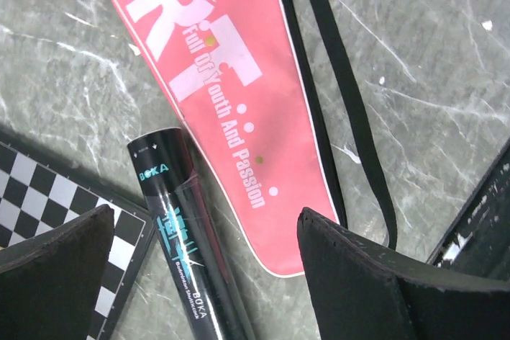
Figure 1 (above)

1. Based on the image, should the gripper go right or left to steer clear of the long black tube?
right
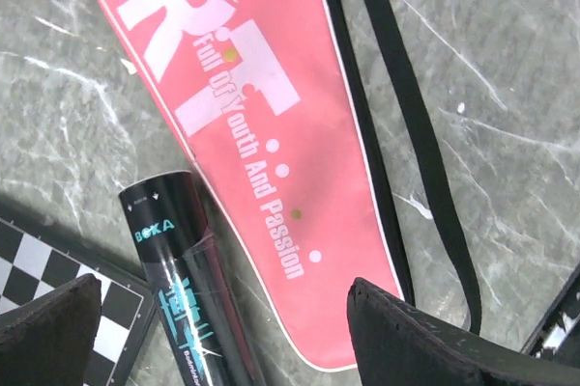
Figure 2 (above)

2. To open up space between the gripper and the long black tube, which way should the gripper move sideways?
right
